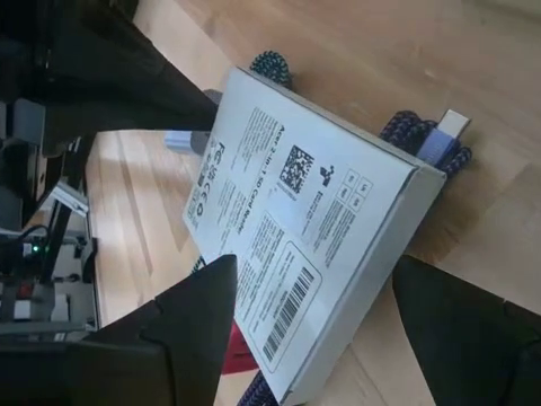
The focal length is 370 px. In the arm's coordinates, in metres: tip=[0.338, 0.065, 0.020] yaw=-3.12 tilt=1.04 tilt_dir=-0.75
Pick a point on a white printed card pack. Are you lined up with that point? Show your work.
White printed card pack: at (303, 227)
Going straight down, the gripper lands at: (317, 268)
Gap right in the picture ≈ -0.003 m
Gap up in the picture ≈ 0.013 m
Picture right, in the arm's axes = (cos(yaw), sin(yaw)) = (cos(-3.12), sin(-3.12)) = (-1.000, -0.022)
Picture up, in the arm's axes = (-sin(yaw), cos(yaw)) = (0.022, -1.000)
Move = gap right × picture right + gap up × picture up = -0.003 × (-1.000, -0.022) + 0.013 × (0.022, -1.000) = (0.003, -0.013) m
Goal = tip + move = (0.338, 0.065) + (0.003, -0.013) = (0.341, 0.052) m
Distance to move = √(0.003² + (-0.013)²) = 0.013 m
Lined up (within 0.02 m)? 0.013 < 0.02, so yes
